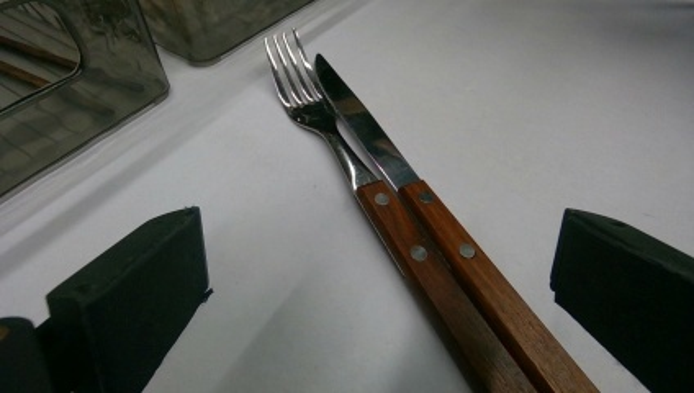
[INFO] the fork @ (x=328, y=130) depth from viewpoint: 6.8 in
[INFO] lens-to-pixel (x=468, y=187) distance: 6.4 in
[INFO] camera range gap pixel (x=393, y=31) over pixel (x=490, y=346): 5.3 in
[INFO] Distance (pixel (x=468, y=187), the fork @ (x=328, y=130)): 2.8 in
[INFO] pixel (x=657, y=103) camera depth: 8.5 in
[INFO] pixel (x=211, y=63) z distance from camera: 8.1 in
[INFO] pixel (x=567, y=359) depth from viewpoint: 4.3 in
